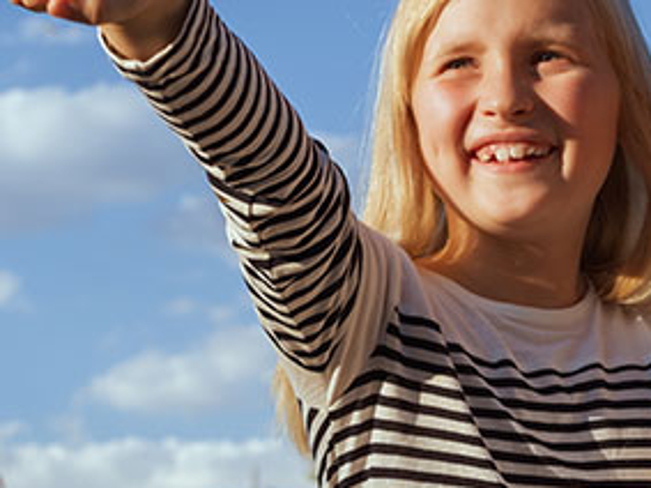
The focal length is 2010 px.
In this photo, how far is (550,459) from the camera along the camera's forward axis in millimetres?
3338

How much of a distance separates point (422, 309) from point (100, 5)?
0.95 m

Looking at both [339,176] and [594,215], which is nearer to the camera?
[339,176]

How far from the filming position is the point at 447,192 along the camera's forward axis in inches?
142

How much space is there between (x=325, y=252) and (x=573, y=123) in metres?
0.62

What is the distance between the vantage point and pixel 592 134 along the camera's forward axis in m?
3.58

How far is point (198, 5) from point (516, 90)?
32.8 inches

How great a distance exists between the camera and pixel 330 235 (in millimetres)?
3166

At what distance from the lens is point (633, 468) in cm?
339

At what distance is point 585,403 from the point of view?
3.44m

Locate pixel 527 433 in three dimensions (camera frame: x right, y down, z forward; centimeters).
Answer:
(34, 32, 333)

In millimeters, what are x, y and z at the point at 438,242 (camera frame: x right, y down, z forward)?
(211, -2, 3763)

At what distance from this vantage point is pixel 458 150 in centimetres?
357

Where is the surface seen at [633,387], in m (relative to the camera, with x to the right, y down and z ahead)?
(0.54, 0.25, 3.50)

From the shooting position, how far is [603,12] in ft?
12.2

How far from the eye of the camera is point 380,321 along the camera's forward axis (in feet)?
11.0

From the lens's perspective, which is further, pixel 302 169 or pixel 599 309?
pixel 599 309

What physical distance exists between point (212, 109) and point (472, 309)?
79 cm

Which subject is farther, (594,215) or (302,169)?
(594,215)

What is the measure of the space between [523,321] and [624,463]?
34 centimetres

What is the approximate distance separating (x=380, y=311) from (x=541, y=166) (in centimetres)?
41
